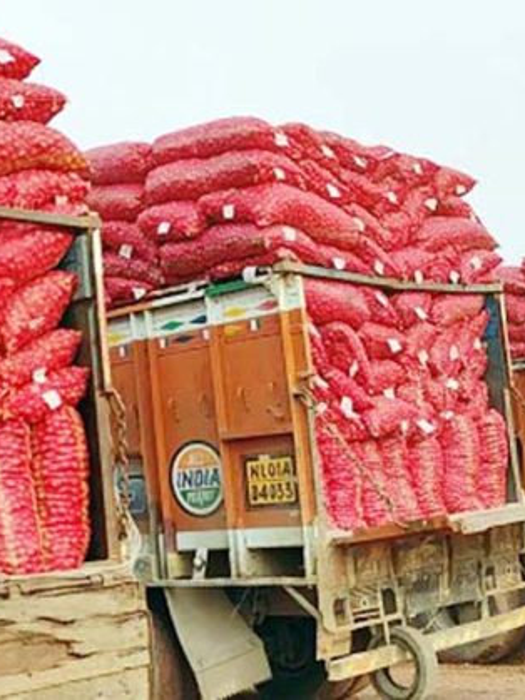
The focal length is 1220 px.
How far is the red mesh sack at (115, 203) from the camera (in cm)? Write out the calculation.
Edges: (87, 202), (142, 202)
True size ≈ 34.0 cm
Size in pixels = 142 - 87 = 55 px
Distance = focal length × true size / size in pixels = 1220 × 34.0 / 55 = 754.2 cm
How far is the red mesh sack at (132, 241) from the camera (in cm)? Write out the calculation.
Edges: (101, 240), (156, 247)
True size ≈ 33.1 cm
Size in pixels = √((156 - 101)² + (247 - 240)²) = 55 px
Distance = focal length × true size / size in pixels = 1220 × 33.1 / 55 = 734.2 cm
